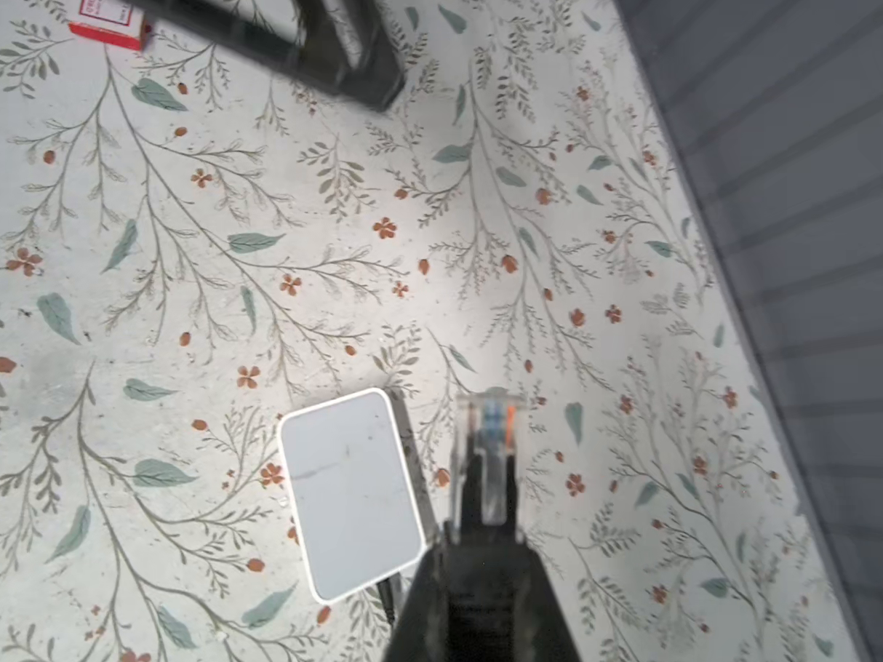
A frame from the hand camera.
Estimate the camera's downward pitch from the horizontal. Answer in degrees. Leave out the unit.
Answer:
67
